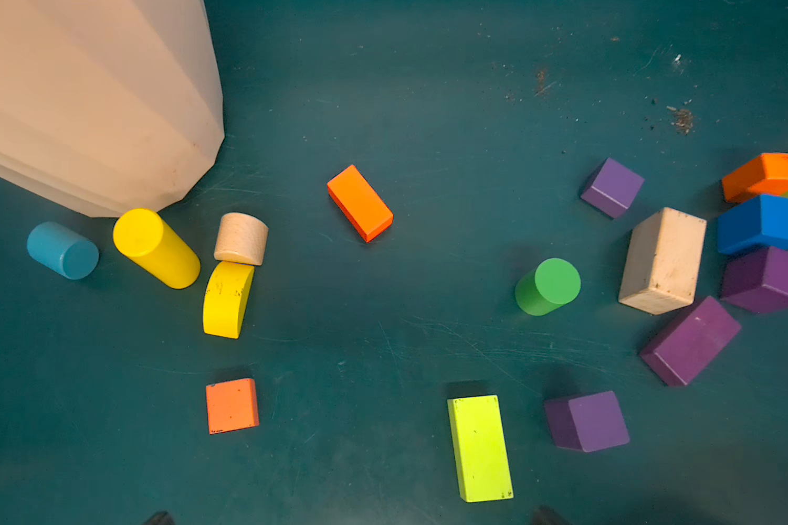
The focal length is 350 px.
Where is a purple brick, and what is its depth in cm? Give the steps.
Location: (701, 331)
Edge pixels: (657, 374), (724, 309)
Size in the image = √((724 − 657)² + (374 − 309)²) = 93 px
Real size ≈ 6.1 cm
Distance = focal length × real size ÷ size in the image = 350 × 6.1 ÷ 93 = 23.0 cm
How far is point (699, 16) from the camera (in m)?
0.31
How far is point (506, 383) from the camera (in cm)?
24.5
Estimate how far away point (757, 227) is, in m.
0.24
